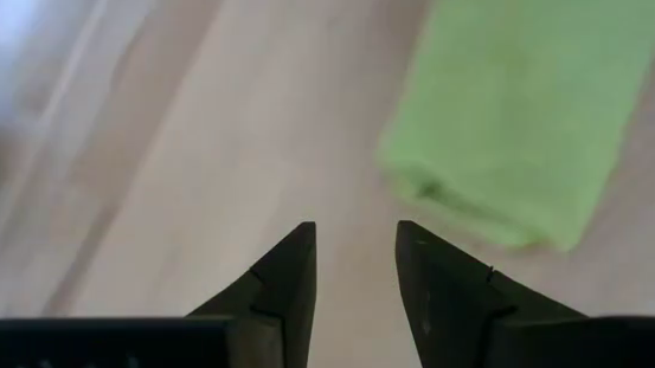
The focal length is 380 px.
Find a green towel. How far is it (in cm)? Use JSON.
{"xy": [502, 137], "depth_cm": 20.0}
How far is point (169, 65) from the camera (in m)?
0.251
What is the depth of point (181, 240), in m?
0.237
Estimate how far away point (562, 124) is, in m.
0.195
